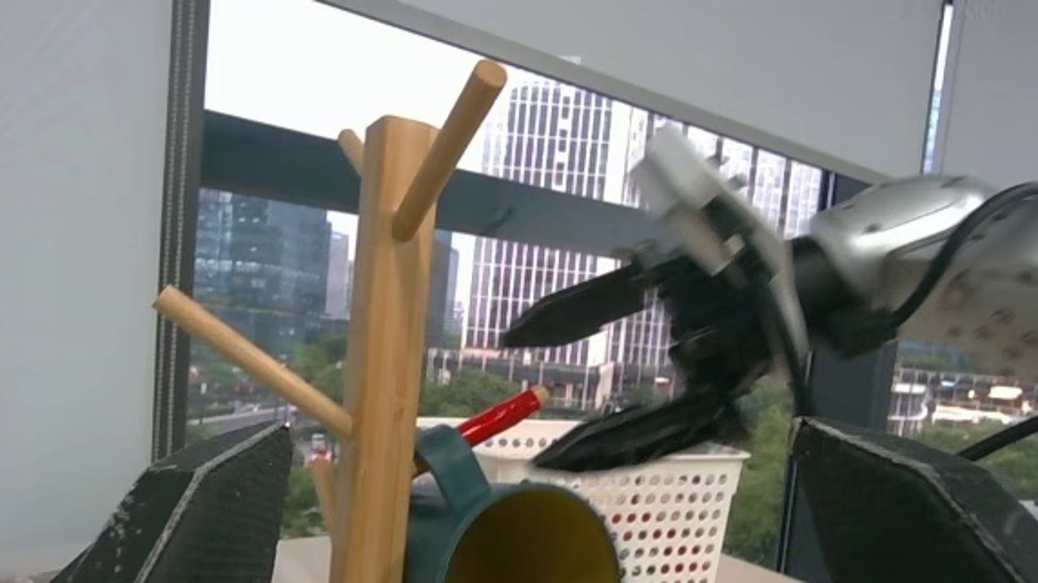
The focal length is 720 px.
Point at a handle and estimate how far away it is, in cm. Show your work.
Pixel: (440, 447)
Endpoints: (430, 430), (475, 502)
Span in the image = sqrt((475 - 430)^2 + (502 - 430)^2) = 85 px
Physical span ≈ 2.8 cm
Distance = focal length * physical span / span in the image = 720 * 2.8 / 85 = 23.7 cm
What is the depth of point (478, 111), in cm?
17.8
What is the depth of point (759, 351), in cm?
27.9
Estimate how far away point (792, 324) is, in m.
0.26
